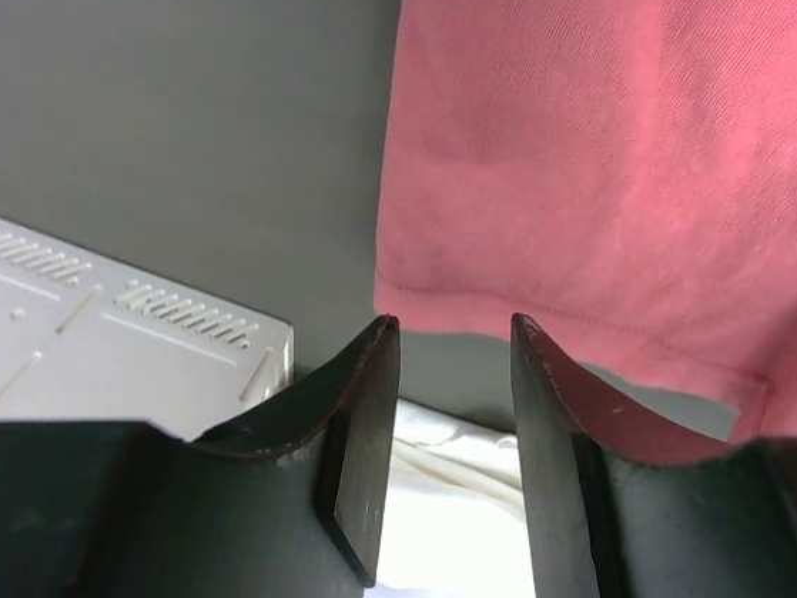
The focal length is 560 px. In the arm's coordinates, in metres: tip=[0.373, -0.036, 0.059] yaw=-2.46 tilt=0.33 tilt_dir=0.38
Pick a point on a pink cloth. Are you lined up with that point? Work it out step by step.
Pink cloth: pixel (643, 147)
Spot straight below the gripper: (485, 251)
Gap right in the picture ≈ 0.038 m
Gap up in the picture ≈ 0.042 m
Picture right, in the arm's axes = (cos(yaw), sin(yaw)) = (cos(-2.46), sin(-2.46)) = (-0.777, -0.630)
Picture up, in the arm's axes = (-sin(yaw), cos(yaw)) = (0.630, -0.777)
Move = gap right × picture right + gap up × picture up = 0.038 × (-0.777, -0.630) + 0.042 × (0.630, -0.777) = (-0.003, -0.057) m
Goal = tip + move = (0.373, -0.036) + (-0.003, -0.057) = (0.370, -0.093) m
Length of the move = √((-0.003)² + (-0.057)²) = 0.057 m
Lined up (within 0.02 m)? 0.057 ≥ 0.02, so no
